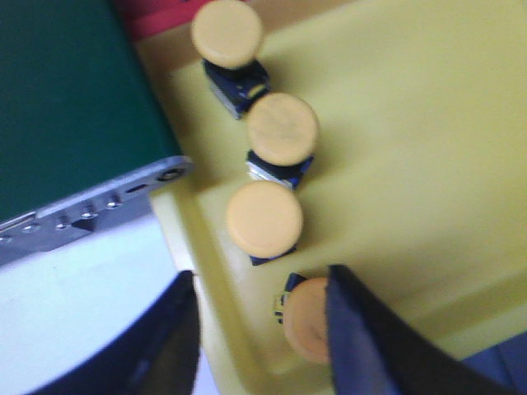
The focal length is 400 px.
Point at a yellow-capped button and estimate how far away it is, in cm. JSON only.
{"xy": [227, 30], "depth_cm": 21.8}
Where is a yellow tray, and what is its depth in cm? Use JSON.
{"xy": [412, 192], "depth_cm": 27.9}
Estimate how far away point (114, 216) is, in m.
0.277
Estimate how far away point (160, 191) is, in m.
0.249
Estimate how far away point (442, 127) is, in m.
0.289
